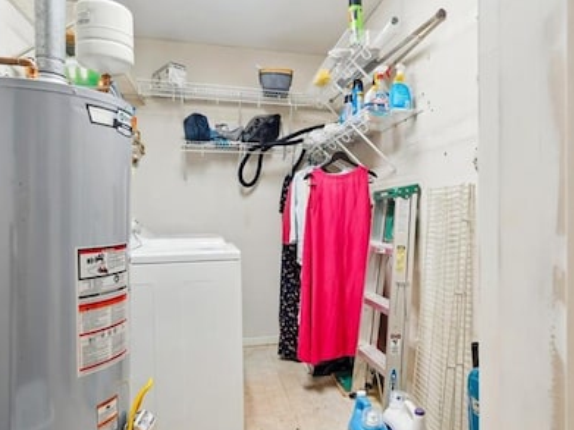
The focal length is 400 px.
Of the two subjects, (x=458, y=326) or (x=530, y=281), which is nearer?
(x=530, y=281)

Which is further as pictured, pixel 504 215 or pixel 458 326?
pixel 458 326

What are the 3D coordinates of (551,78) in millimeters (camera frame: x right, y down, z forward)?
(445, -230, 625)

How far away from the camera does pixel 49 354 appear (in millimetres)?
1251

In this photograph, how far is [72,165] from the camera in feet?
4.13

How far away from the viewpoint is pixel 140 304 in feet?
6.73

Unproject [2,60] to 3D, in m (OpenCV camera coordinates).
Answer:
(-0.86, -0.47, 1.36)

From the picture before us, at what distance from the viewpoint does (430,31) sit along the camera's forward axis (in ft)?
6.99

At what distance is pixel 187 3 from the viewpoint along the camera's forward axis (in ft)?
9.78

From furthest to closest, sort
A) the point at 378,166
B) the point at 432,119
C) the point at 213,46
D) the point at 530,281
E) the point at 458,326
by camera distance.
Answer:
the point at 213,46, the point at 378,166, the point at 432,119, the point at 458,326, the point at 530,281

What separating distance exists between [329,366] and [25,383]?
6.80 ft

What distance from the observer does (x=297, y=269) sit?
314cm

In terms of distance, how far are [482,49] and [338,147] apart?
2294 mm

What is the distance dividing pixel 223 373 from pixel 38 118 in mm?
1460

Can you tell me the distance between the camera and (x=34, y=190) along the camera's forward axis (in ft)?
4.00

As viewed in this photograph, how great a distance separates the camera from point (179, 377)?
2.08 meters

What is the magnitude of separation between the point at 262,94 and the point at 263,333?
2142 millimetres

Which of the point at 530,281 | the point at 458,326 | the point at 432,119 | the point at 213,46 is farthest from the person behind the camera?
the point at 213,46

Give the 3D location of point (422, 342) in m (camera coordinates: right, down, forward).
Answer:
(0.73, 0.68, 2.06)

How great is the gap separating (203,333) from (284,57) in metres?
2.68

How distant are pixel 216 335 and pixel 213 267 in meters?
0.34

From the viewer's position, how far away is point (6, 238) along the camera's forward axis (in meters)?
1.21

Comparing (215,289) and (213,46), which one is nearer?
(215,289)
